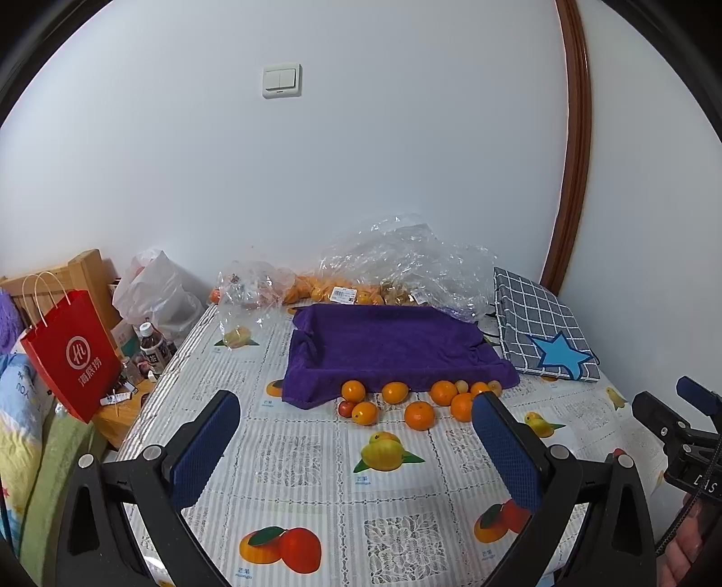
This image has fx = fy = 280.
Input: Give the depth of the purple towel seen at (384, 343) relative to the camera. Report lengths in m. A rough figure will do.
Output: Approx. 0.51 metres.
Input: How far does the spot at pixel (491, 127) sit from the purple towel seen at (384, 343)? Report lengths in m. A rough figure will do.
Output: Approx. 0.60 metres.
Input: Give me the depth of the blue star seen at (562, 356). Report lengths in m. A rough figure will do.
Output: Approx. 0.45 metres.
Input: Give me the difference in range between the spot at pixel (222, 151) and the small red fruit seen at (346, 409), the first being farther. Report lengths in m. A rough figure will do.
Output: Approx. 0.17 metres.
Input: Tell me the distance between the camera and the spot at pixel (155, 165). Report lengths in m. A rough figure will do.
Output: Approx. 0.51 metres.
